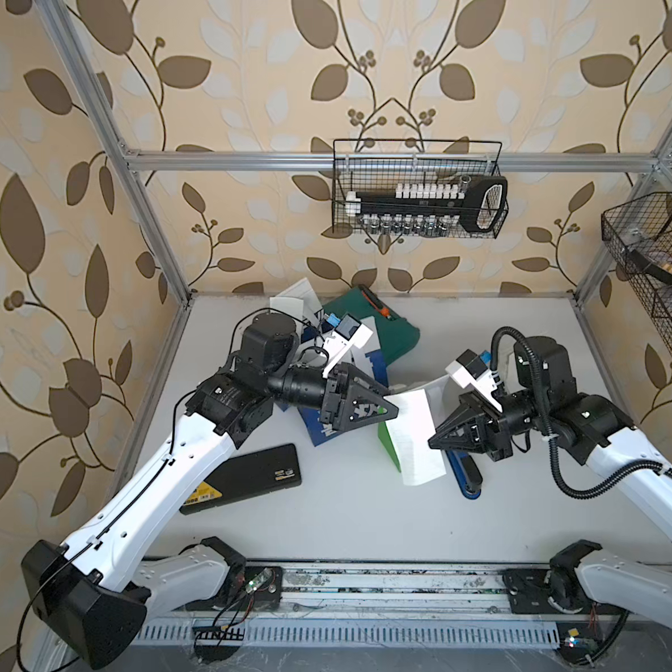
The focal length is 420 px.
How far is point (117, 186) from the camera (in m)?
0.95
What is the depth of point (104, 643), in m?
0.40
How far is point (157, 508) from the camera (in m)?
0.43
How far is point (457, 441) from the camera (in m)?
0.61
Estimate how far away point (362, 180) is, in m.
0.95
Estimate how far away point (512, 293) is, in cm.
125.4
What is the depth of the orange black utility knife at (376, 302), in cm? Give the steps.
Opposite edges: (359, 285), (393, 319)
Actual size ≈ 13.0 cm
Size in pixels = √((393 - 359)² + (319 - 285)²) = 48 px
Distance from the camera = focal length · actual size / size in pixels = 420 · 13.0 / 48 = 113.8 cm
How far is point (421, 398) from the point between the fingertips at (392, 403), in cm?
4.2
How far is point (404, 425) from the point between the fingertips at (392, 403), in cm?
4.2
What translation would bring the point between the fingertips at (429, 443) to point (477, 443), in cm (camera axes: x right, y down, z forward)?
6.8, -0.2, -1.0
